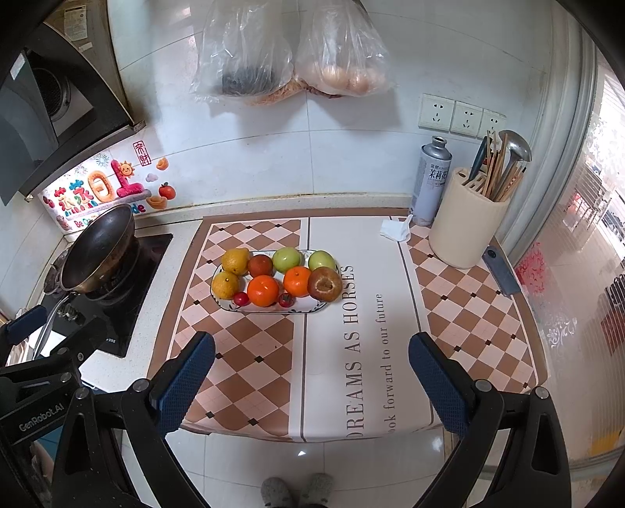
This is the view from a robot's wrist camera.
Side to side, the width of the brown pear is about 6 cm.
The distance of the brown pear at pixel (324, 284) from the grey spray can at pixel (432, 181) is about 37 cm.
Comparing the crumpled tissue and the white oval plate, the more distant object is the crumpled tissue.
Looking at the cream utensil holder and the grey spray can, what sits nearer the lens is the cream utensil holder.
